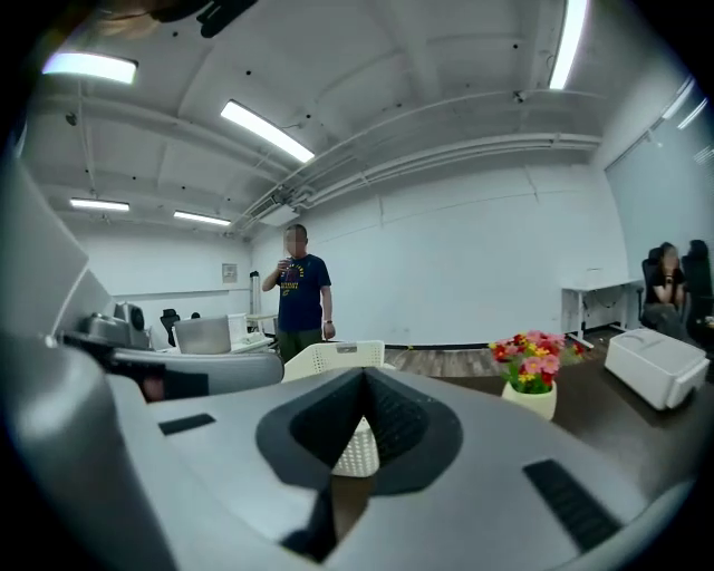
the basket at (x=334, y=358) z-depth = 0.53 meters.
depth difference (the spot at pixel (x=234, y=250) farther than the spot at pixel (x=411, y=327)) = 1.58 meters.
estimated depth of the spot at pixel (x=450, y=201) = 2.21 meters.
